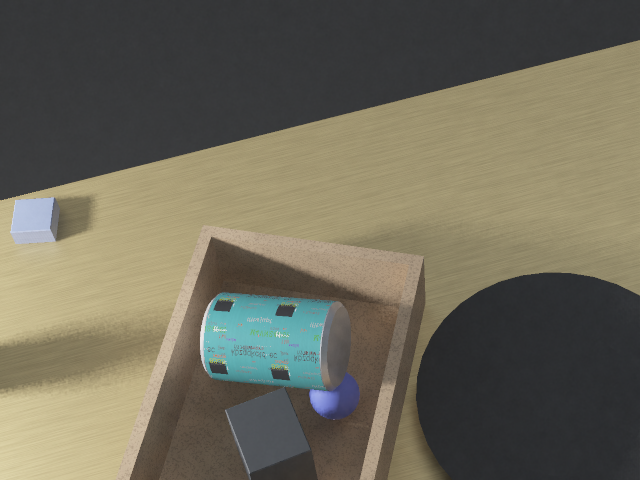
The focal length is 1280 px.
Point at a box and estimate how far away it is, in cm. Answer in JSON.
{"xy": [271, 439], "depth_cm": 101.0}
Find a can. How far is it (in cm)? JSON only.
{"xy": [276, 341], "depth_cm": 102.6}
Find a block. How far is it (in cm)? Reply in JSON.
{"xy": [35, 220], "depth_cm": 123.0}
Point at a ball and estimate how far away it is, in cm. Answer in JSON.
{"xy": [337, 399], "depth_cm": 106.7}
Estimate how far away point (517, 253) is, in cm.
118.4
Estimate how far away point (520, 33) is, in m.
2.221
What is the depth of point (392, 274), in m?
1.116
